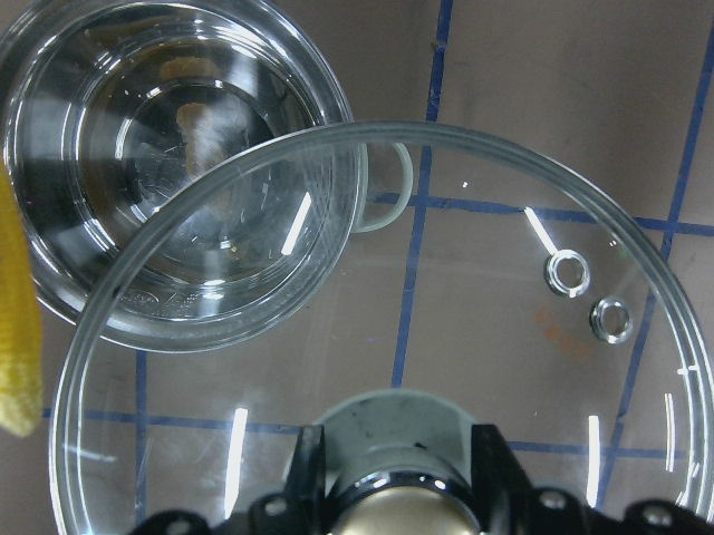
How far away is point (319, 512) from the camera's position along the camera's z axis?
0.429 feet

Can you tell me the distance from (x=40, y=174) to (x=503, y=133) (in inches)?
14.23

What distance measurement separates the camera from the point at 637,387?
0.52 meters

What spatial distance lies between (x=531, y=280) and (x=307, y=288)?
0.779 feet

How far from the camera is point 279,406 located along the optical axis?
0.47 m

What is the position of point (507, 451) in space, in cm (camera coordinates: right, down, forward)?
(3.9, 4.8, 13.6)

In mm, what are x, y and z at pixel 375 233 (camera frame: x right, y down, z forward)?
(14, -31, 470)

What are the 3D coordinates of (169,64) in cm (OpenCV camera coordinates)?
(-14.0, -15.0, 38.0)

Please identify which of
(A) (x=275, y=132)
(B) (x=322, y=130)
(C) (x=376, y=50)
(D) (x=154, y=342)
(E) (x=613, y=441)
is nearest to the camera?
(B) (x=322, y=130)

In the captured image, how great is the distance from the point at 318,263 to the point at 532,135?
0.24m

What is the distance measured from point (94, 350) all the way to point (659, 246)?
0.48 metres

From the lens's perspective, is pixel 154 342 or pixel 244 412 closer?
pixel 154 342

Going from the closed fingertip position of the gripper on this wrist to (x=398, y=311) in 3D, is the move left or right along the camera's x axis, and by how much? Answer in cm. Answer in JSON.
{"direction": "right", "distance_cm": 2.5}

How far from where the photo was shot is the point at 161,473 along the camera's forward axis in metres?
0.43

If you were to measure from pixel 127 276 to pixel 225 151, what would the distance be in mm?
236

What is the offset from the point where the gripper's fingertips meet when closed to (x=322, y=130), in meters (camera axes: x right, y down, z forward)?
(-0.025, -0.107, 0.026)

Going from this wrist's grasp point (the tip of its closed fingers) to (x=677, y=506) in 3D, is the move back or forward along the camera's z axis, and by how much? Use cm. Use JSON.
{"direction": "back", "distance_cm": 5.7}

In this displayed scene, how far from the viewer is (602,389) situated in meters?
0.52

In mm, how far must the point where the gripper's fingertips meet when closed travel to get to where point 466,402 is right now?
372

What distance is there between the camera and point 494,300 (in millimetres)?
489

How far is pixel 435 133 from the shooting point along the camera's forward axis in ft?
0.61

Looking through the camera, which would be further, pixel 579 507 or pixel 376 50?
pixel 376 50

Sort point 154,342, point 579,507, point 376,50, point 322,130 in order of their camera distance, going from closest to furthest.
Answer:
point 579,507 → point 322,130 → point 154,342 → point 376,50

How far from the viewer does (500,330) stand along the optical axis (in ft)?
1.63

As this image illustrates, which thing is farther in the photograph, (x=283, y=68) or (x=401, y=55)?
(x=401, y=55)

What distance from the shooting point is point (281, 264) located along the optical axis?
1.181 feet

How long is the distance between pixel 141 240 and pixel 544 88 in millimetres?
380
